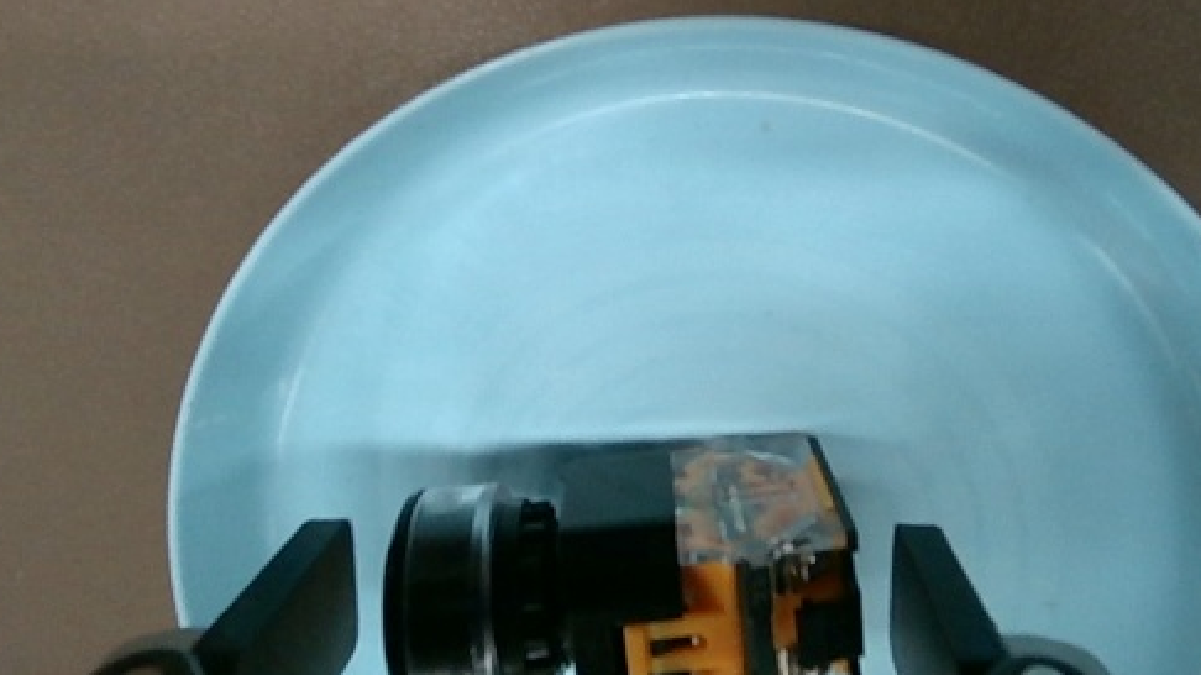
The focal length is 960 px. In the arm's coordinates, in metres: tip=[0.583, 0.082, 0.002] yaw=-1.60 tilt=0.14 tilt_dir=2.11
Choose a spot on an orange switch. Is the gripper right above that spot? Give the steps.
Orange switch: pixel (648, 607)
Where the gripper would land: (622, 580)
Gap right in the image ≈ 0.010 m
Gap up in the image ≈ 0.013 m (measured in the arm's xy plane; from this camera angle, the point appears below the landing spot)
Image right, in the arm's axes = (cos(yaw), sin(yaw)) = (cos(-1.60), sin(-1.60)) = (-0.029, -1.000)
Image up, in the arm's axes = (-sin(yaw), cos(yaw)) = (1.000, -0.029)
Move = gap right * image right + gap up * image up = 0.010 * (-0.029, -1.000) + 0.013 * (1.000, -0.029) = (0.013, -0.010) m
New position = tip + move = (0.583, 0.082) + (0.013, -0.010) = (0.596, 0.072) m
Distance to move = sqrt(0.013^2 + (-0.010)^2) = 0.016 m
Lined up (within 0.02 m)? 0.016 < 0.02, so yes
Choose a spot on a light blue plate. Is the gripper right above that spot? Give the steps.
Light blue plate: pixel (871, 233)
Where the gripper would land: (622, 580)
Gap right in the image ≈ 0.041 m
Gap up in the image ≈ 0.060 m
Image right, in the arm's axes = (cos(yaw), sin(yaw)) = (cos(-1.60), sin(-1.60)) = (-0.029, -1.000)
Image up, in the arm's axes = (-sin(yaw), cos(yaw)) = (1.000, -0.029)
Move = gap right * image right + gap up * image up = 0.041 * (-0.029, -1.000) + 0.060 * (1.000, -0.029) = (0.059, -0.043) m
New position = tip + move = (0.583, 0.082) + (0.059, -0.043) = (0.642, 0.039) m
Distance to move = sqrt(0.059^2 + (-0.043)^2) = 0.073 m
Lined up (within 0.02 m)? 0.073 >= 0.02, so no
